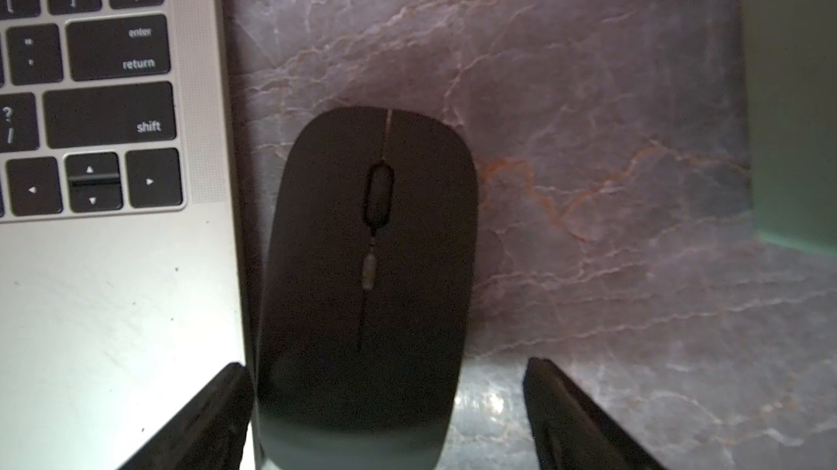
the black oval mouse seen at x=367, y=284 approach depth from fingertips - 9 millimeters
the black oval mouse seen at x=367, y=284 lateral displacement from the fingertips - left 5 millimeters
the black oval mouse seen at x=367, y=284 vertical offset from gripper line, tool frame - up 25 millimeters
